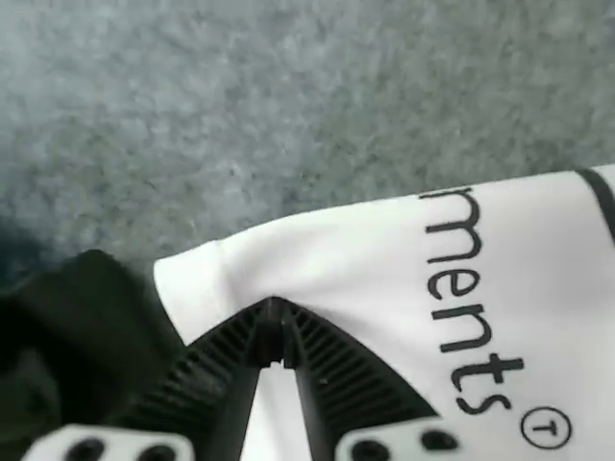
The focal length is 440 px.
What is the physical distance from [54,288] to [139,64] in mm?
55

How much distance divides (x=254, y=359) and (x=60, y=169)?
0.07 metres

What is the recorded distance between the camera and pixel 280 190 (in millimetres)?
107

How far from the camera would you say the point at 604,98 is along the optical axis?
98 mm

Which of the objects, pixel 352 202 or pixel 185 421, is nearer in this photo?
pixel 185 421

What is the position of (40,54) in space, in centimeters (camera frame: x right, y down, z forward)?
(-5.8, -3.9, 10.0)

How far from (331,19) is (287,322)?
0.07 metres

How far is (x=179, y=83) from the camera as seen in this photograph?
0.329 feet

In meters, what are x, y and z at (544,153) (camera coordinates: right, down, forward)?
(0.058, -0.017, 0.102)

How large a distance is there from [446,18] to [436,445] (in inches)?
3.35

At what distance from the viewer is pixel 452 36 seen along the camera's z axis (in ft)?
0.31

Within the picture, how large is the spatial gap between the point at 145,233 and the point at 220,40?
0.165 feet

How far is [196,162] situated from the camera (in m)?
0.11

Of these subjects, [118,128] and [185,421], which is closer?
[185,421]

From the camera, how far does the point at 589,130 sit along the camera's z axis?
3.94 inches

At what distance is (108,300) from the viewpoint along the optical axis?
0.355 ft

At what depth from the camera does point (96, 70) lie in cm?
10.0

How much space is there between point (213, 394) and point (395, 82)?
3.06 inches

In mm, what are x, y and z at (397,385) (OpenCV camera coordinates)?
(20, 33, 90)

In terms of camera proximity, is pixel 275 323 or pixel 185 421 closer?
pixel 185 421

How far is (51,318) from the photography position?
98 mm
